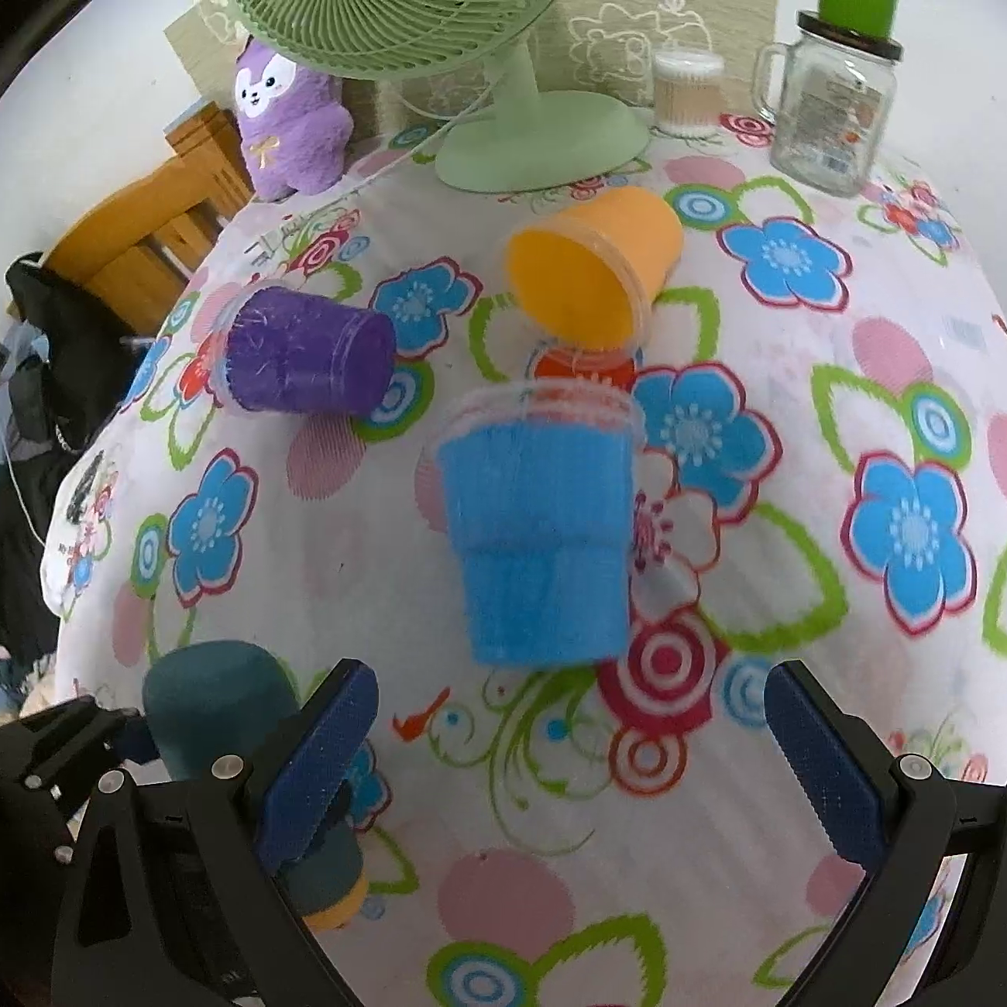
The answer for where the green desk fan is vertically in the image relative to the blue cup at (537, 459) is up.
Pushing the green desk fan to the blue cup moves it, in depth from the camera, closer
